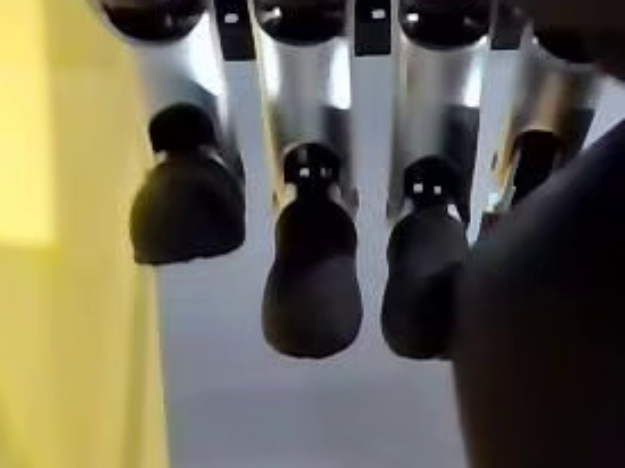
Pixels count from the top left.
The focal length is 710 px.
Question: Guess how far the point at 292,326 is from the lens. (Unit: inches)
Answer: Maybe 4.0 inches.

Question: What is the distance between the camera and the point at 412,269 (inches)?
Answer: About 3.5 inches from the camera.

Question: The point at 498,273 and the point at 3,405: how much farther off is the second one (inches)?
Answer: That's about 6.2 inches.

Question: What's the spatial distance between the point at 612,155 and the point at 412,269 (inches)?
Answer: About 1.1 inches, straight-line.

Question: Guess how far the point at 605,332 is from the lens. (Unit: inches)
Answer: I'd estimate 2.3 inches.

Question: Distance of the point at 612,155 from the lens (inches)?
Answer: About 2.7 inches.

